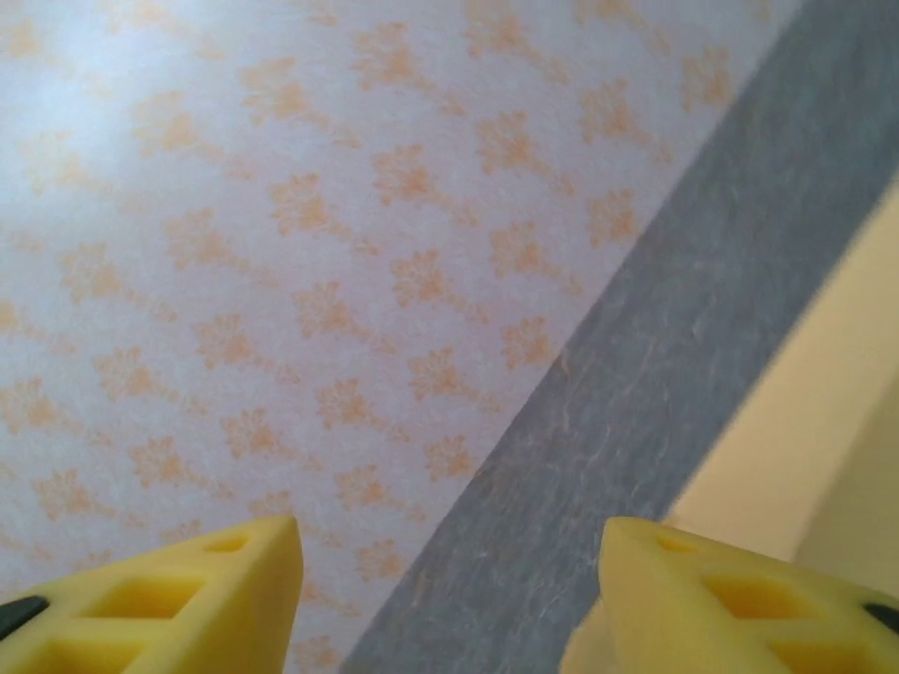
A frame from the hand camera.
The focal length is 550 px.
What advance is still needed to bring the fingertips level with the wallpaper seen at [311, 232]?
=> 411 millimetres
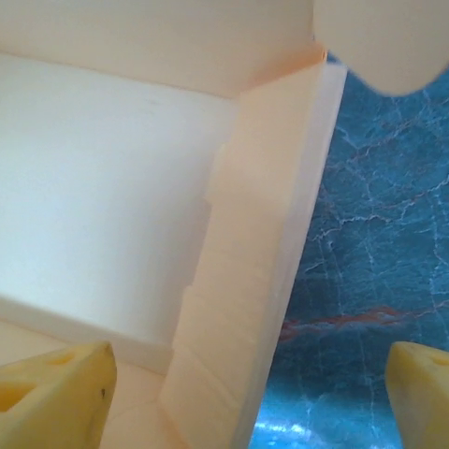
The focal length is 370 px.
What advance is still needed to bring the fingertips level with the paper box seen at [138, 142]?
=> 63 millimetres
